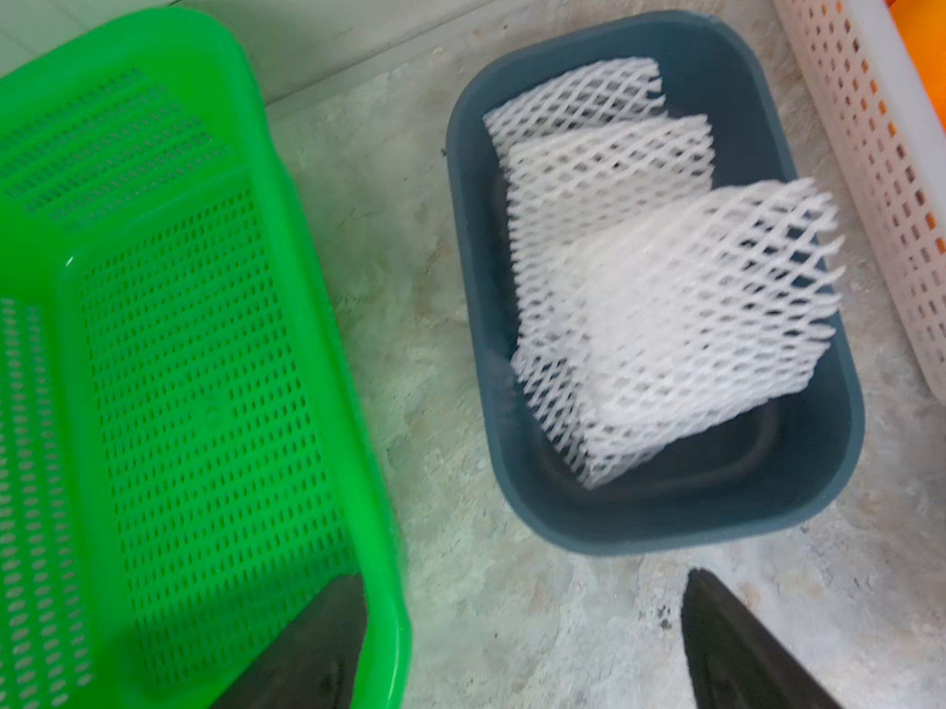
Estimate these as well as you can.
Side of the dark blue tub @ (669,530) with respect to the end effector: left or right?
Right, judging by the image.

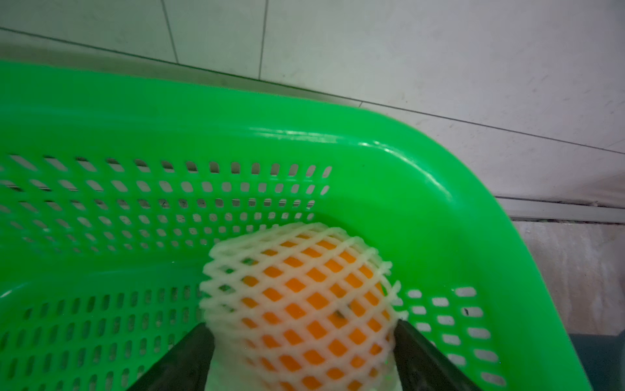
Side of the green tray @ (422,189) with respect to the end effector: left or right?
Right, judging by the image.

